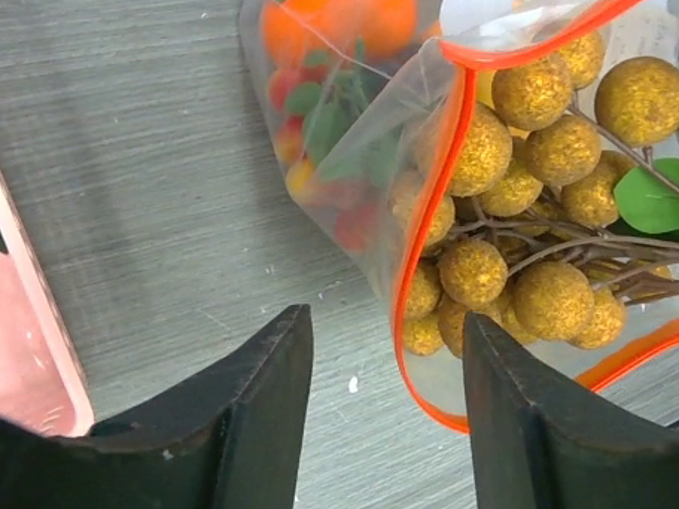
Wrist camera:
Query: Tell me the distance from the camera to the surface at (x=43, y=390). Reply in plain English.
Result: Estimated at 30.2 cm.
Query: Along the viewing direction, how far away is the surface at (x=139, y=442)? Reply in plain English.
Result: 6.6 cm from the camera.
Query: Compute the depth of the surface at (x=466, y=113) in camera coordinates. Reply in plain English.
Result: Maybe 14.2 cm.
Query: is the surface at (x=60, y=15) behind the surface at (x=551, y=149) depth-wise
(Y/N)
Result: Y.
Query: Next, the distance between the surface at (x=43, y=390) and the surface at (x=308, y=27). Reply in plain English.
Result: Estimated: 22.0 cm.
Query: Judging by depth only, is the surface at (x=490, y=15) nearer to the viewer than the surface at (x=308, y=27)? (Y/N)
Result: Y.
